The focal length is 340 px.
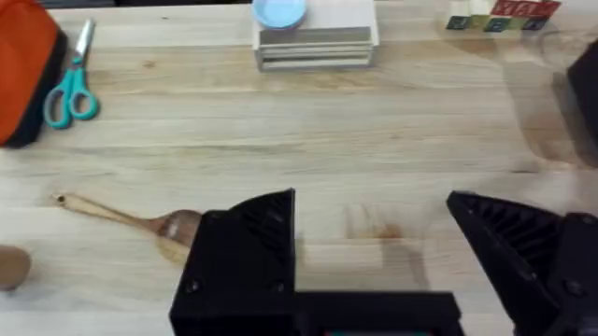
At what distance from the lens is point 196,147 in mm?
504

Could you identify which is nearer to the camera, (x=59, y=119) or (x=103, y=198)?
(x=103, y=198)

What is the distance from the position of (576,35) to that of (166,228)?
697 mm

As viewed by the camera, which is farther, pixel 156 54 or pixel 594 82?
pixel 156 54

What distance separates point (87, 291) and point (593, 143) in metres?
0.721

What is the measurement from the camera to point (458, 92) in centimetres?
51.9

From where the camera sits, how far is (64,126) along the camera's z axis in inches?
20.34

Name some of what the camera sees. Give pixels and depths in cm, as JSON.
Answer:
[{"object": "white stacked stand", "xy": [313, 42], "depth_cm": 51.5}]

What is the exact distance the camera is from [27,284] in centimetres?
44.7

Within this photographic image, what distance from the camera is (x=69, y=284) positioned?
0.445 m

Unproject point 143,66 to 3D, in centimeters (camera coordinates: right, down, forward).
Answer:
(-25.0, -17.2, 55.7)

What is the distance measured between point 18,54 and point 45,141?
0.428 feet

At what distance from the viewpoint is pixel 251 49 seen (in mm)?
561

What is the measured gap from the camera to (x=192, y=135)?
0.511m

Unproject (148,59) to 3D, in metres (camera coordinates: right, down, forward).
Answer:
(-0.244, -0.186, 0.562)

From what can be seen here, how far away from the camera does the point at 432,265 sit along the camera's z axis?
43.4cm

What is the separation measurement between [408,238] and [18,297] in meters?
0.514

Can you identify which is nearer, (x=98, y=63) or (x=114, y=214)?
(x=114, y=214)
